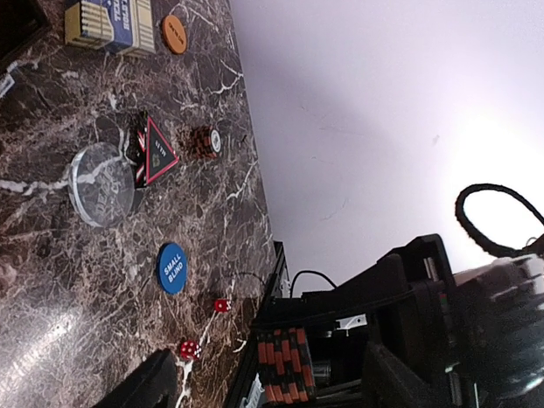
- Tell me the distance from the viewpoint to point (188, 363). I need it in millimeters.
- 277mm
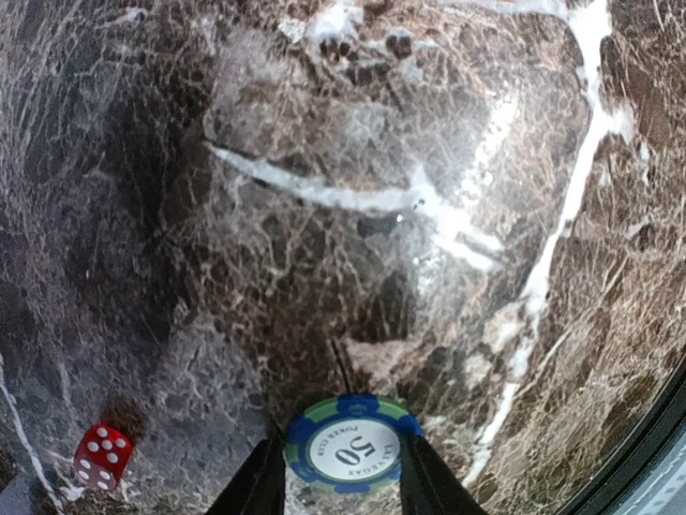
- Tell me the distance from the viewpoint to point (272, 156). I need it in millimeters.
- 75mm
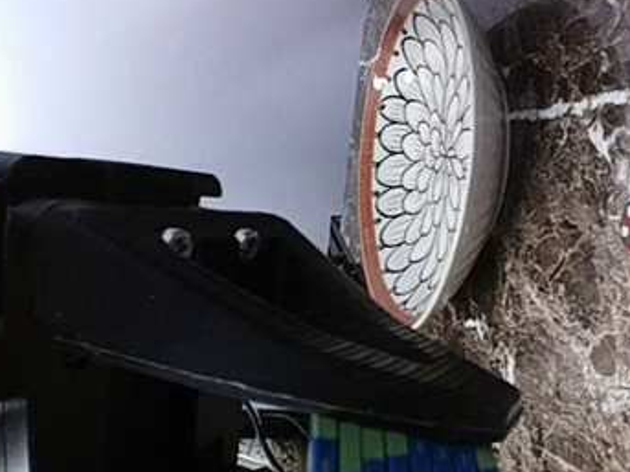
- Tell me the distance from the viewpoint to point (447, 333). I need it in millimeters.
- 373mm
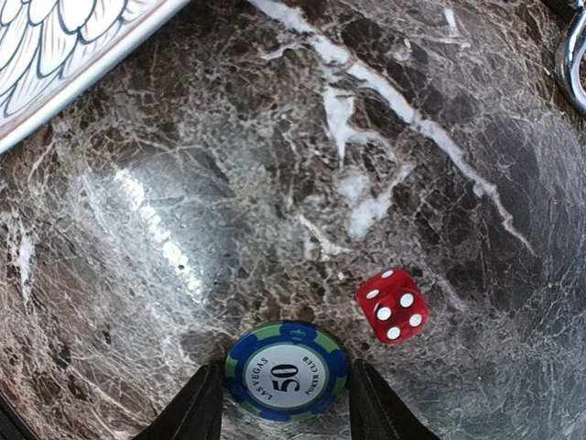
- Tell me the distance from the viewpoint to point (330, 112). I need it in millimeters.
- 86mm
